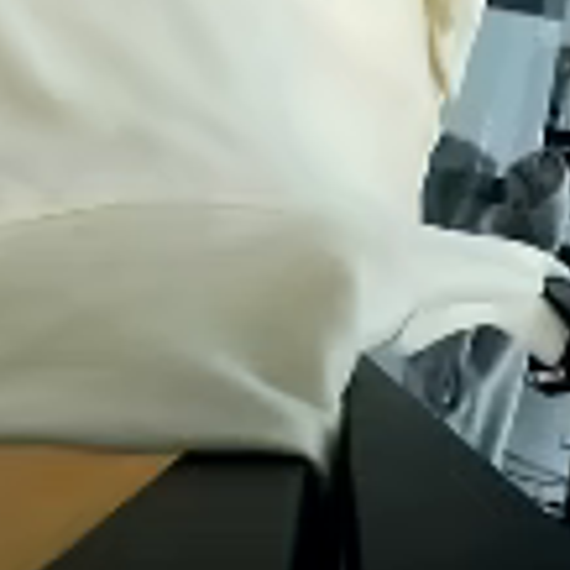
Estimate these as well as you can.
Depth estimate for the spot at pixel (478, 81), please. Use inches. 34.1 inches
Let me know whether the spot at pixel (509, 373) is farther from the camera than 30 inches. Yep
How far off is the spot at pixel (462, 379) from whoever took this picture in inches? 37.4 inches
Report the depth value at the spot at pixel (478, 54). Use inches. 33.4 inches
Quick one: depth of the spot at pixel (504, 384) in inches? 38.5 inches
